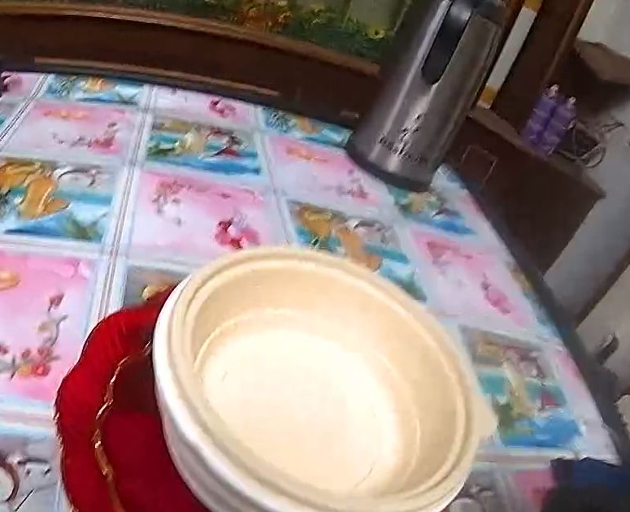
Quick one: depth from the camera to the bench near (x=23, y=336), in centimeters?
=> I'd estimate 26.4 centimeters.
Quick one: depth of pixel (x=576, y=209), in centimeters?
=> I'd estimate 163.2 centimeters.
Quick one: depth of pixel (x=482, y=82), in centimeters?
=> I'd estimate 60.0 centimeters.
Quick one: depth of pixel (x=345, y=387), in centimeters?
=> I'd estimate 25.2 centimeters.
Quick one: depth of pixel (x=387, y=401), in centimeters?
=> I'd estimate 25.1 centimeters.
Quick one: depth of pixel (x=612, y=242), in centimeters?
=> I'd estimate 154.2 centimeters.
